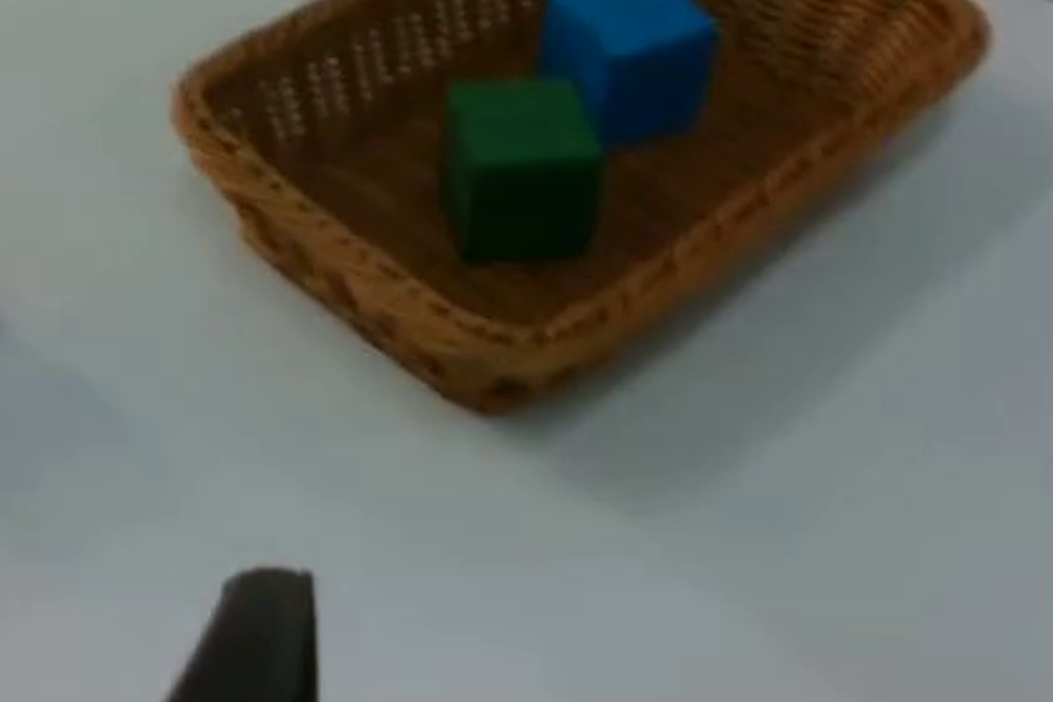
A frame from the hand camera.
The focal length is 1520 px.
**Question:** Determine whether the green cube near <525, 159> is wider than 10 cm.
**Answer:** No

